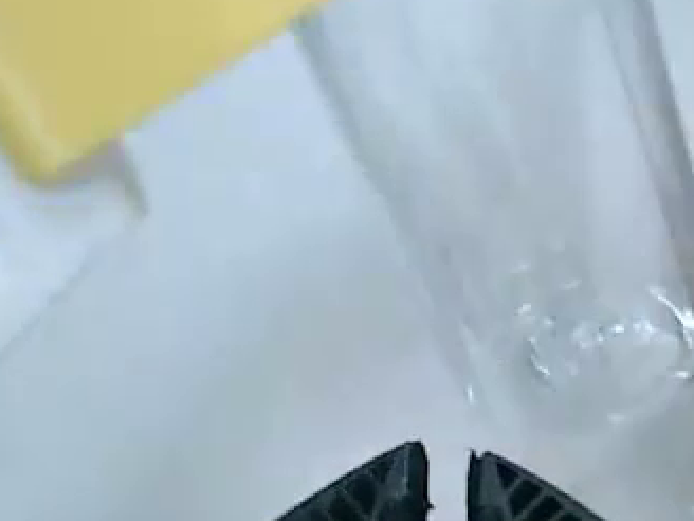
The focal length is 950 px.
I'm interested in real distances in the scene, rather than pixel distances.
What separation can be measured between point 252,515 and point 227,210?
0.18 meters

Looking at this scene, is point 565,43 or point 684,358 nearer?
point 684,358

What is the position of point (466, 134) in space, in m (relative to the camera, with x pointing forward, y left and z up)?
(0.418, -0.052, 0.055)

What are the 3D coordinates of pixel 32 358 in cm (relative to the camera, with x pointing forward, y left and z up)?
(47.6, 14.7, -4.8)

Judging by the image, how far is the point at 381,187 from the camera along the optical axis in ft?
1.39

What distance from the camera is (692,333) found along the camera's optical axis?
28.5cm

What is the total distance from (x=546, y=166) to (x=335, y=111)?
146mm

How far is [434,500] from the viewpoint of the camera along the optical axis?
0.30 m

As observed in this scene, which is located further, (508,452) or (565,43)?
(565,43)

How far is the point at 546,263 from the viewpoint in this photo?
1.112 feet

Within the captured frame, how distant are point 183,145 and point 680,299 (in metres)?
0.32

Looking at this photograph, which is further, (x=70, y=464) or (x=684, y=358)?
(x=70, y=464)

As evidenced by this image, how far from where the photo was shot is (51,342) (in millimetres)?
477

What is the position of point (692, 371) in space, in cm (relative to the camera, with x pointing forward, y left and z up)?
(27.6, -10.4, -3.3)

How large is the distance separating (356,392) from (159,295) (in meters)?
0.14

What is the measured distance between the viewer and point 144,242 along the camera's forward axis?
19.48 inches

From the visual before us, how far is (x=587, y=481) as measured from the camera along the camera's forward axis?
0.887ft

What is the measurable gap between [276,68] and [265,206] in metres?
0.12

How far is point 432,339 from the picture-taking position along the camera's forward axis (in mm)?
344

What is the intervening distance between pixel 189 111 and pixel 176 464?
0.26m

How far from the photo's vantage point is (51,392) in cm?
44.9
